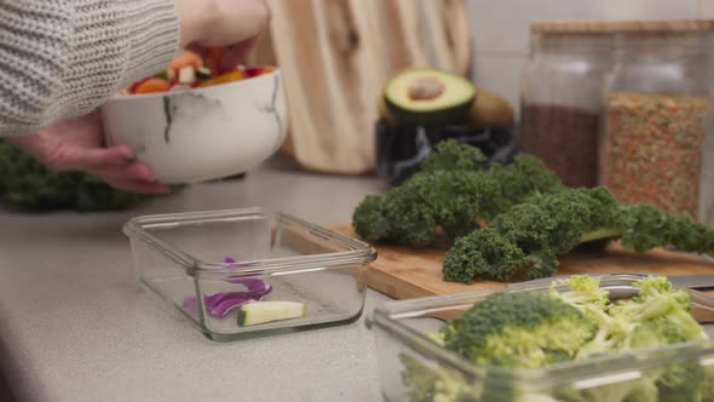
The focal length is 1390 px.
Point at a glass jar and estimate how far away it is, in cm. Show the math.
Position in the image: (565, 97)
Endpoints: (563, 182), (568, 22)
Span in pixels = sqrt((568 - 563)**2 + (182 - 22)**2) = 160 px
Real span ~ 16.4 cm
Distance from the camera = focal length * real span / span in pixels = 1390 * 16.4 / 160 = 142.5 cm
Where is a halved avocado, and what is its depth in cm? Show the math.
Position in the image: (429, 97)
Endpoints: (384, 96), (474, 98)
Span in pixels = sqrt((474 - 384)**2 + (98 - 96)**2) = 90 px
Real span ~ 9.7 cm
Distance from the camera = focal length * real span / span in pixels = 1390 * 9.7 / 90 = 149.8 cm
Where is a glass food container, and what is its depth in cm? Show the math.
Position in the image: (249, 271)
Endpoints: (133, 257), (366, 286)
Span in pixels = sqrt((366 - 133)**2 + (286 - 257)**2) = 235 px
Real span ~ 17.5 cm
Distance from the camera = focal length * real span / span in pixels = 1390 * 17.5 / 235 = 103.5 cm
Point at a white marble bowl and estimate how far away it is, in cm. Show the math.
Position in the image: (201, 127)
Endpoints: (104, 135), (286, 120)
Span in pixels = sqrt((286 - 104)**2 + (135 - 120)**2) = 183 px
Real span ~ 16.4 cm
Distance from the camera = focal length * real span / span in pixels = 1390 * 16.4 / 183 = 124.6 cm
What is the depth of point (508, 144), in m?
1.500
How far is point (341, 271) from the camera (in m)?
1.039
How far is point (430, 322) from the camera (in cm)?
89.1
